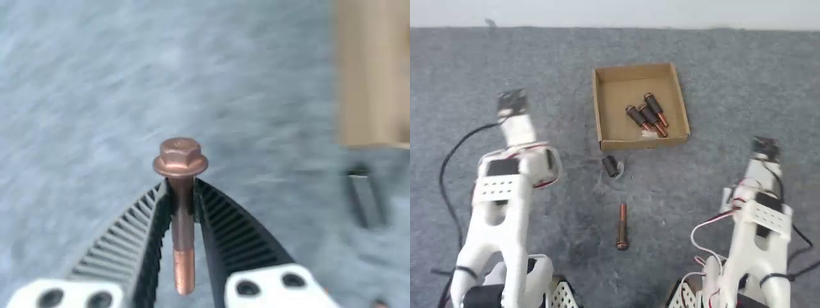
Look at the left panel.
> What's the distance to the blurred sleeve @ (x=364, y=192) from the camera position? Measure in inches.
6.9 in
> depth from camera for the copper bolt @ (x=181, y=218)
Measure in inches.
4.8 in
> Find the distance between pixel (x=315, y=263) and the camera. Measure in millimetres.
175 mm
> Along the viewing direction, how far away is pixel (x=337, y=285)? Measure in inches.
6.9 in
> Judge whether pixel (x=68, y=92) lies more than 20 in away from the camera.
Nope
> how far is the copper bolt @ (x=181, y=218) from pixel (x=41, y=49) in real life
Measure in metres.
0.135 m
